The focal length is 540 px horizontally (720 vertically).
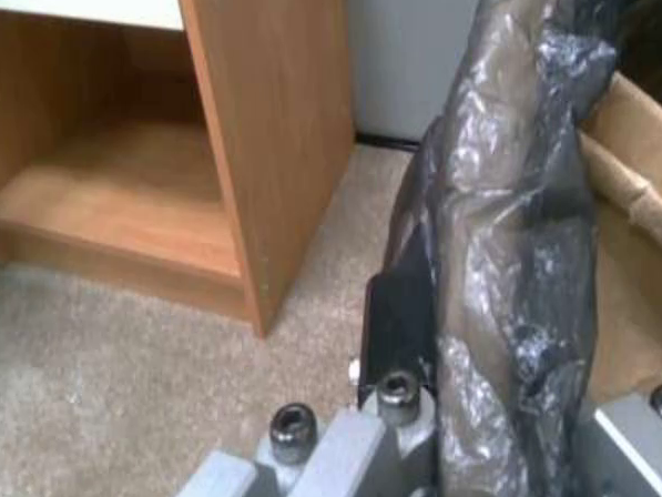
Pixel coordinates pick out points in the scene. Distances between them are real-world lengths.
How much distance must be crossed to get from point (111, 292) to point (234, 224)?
199 mm

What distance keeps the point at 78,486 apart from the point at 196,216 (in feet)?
0.70

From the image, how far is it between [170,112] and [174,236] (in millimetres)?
185

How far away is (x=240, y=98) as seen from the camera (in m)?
0.46

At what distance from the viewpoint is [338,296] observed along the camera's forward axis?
1.893 feet

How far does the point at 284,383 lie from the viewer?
52.1cm

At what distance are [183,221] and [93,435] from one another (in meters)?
0.17

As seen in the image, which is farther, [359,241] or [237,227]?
[359,241]

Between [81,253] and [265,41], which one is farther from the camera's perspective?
[81,253]

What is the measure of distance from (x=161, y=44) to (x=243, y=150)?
1.083 ft

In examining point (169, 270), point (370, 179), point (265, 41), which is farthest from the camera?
point (370, 179)

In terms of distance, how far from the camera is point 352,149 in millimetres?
704

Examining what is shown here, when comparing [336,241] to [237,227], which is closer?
[237,227]

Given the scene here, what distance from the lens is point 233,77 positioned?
1.462ft

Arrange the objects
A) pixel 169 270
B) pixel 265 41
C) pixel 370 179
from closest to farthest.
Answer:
pixel 265 41, pixel 169 270, pixel 370 179

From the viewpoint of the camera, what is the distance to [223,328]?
1.880 feet

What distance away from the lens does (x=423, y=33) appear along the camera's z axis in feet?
1.98

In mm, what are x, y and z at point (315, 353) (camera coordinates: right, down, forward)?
(-13, 76, 536)

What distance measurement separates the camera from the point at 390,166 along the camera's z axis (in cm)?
68.0

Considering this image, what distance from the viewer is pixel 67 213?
0.61 m

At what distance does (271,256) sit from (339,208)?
0.425 ft

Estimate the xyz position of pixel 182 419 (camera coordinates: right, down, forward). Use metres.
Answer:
(-0.132, 0.116, 0.516)

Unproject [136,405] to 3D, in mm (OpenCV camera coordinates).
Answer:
(-178, 109, 534)
